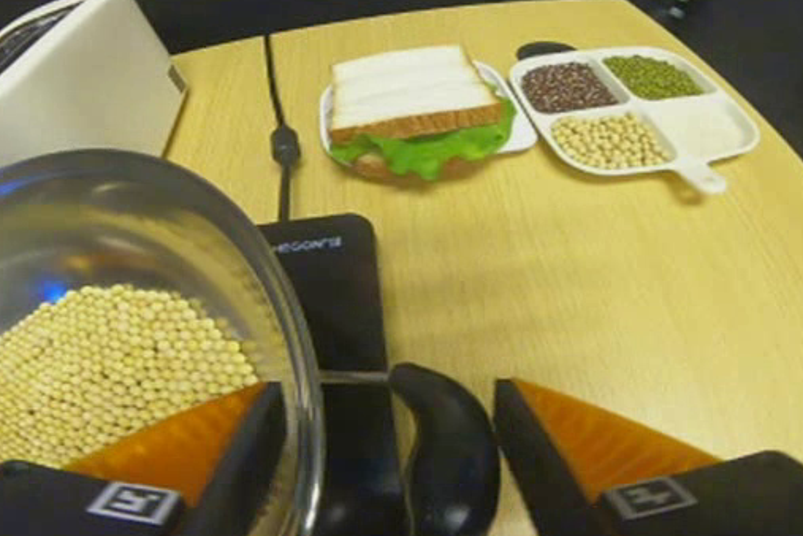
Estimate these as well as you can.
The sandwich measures 10.9 cm across.
